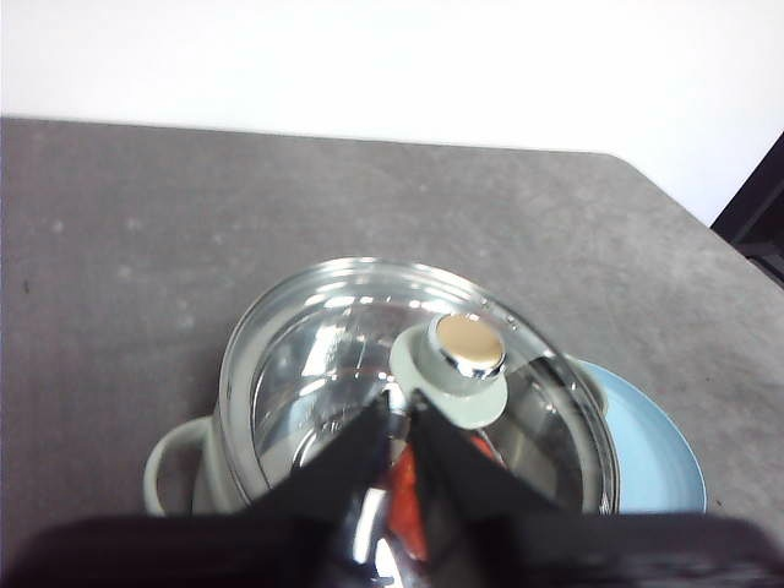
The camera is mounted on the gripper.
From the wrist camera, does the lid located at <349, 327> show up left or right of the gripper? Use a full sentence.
In this image, the lid located at <349, 327> sits on the gripper's left.
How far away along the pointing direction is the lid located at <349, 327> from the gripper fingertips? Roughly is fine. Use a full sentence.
To be level with the lid located at <349, 327>, the gripper must still advance 0.25 metres.
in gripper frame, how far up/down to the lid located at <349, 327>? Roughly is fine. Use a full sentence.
The TCP, moving up or down in the end effector's frame to center on the lid located at <349, 327>, needs to go 0.09 metres down.
